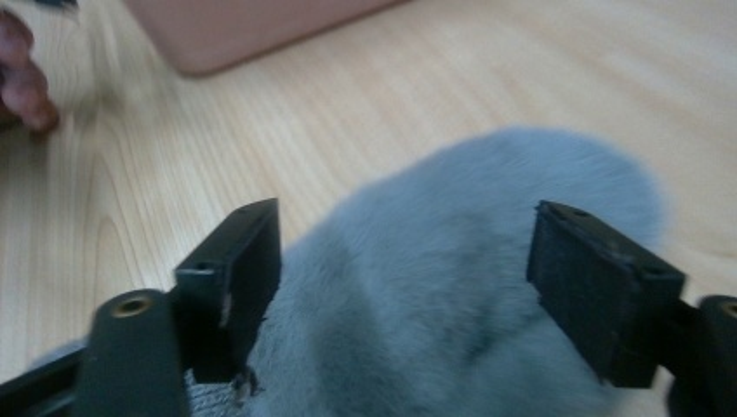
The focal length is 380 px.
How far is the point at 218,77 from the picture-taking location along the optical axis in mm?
238

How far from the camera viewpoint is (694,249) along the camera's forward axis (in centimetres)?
14.7

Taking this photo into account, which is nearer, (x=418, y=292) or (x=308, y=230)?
(x=418, y=292)

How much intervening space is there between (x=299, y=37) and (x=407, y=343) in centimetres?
21.2

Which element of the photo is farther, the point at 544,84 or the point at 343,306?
the point at 544,84

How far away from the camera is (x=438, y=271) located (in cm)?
13.6

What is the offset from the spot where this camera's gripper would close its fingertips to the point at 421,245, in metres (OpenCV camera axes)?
(0.012, 0.006, 0.033)

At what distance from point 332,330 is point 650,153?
0.167 m

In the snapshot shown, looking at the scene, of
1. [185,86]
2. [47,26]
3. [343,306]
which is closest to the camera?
[343,306]

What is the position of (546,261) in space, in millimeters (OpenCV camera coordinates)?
(45, 13, 94)

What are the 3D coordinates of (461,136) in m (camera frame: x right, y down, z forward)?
(0.048, -0.037, 0.193)

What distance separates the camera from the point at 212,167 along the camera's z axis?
0.196 meters

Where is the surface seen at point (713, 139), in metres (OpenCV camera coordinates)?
(0.163, -0.033, 0.176)

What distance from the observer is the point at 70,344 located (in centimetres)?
14.6

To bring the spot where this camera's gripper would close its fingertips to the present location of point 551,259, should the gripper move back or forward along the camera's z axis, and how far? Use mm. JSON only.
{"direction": "back", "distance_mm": 21}

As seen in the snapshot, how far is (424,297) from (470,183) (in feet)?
0.198

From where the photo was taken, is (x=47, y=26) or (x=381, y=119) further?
(x=47, y=26)

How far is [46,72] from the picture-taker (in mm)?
257

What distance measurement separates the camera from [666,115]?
0.188 meters

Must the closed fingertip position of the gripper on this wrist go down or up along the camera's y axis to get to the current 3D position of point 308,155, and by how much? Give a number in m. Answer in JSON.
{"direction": "up", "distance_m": 0.036}

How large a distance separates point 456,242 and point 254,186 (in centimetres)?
10.2

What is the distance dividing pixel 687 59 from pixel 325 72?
205 mm

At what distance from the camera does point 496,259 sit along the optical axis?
0.451 ft

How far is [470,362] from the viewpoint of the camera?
11.3 centimetres

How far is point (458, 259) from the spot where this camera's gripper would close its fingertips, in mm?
38

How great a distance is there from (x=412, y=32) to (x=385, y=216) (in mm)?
150

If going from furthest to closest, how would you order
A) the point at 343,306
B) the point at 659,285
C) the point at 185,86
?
the point at 185,86, the point at 343,306, the point at 659,285
